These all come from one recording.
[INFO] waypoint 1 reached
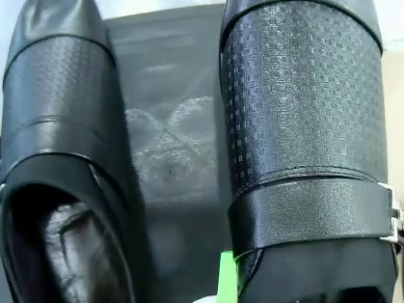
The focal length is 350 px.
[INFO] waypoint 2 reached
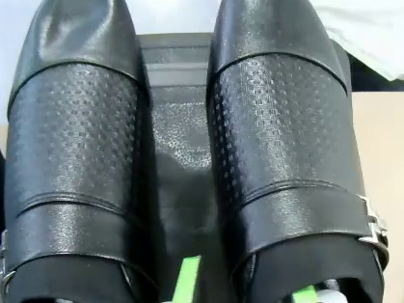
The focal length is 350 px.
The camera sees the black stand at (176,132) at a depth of 20.9 centimeters.
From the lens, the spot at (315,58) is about 16.1 centimeters away.
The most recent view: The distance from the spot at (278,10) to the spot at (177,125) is 8.8 centimeters.
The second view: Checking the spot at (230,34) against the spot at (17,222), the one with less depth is the spot at (17,222).
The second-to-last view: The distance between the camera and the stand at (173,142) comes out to 24.6 centimeters.
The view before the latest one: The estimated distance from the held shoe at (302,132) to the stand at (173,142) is 14.3 centimeters.
